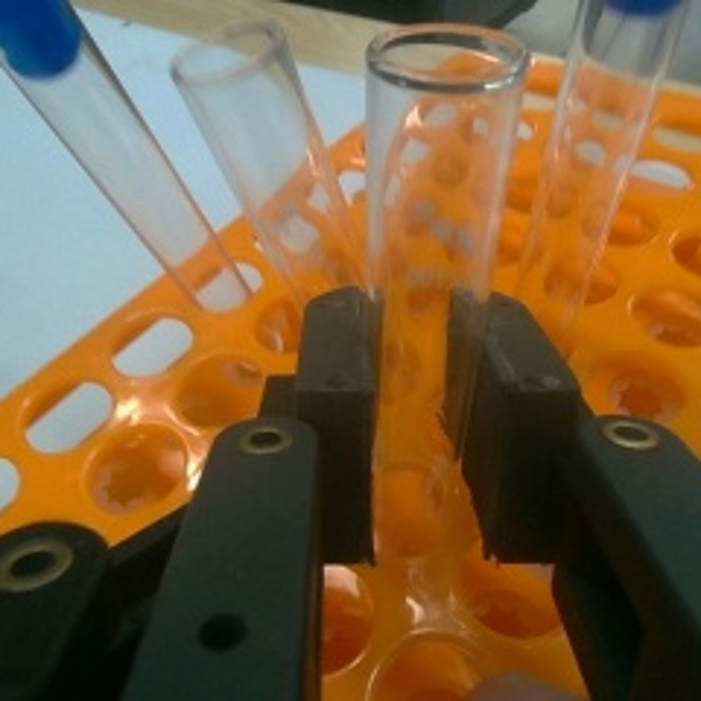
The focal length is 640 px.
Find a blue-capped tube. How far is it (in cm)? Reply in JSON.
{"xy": [30, 30], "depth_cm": 9.3}
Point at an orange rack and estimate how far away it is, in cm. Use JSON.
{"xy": [83, 454], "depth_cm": 12.2}
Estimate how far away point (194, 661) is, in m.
0.046
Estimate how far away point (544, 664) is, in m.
0.090
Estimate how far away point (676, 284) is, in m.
0.136
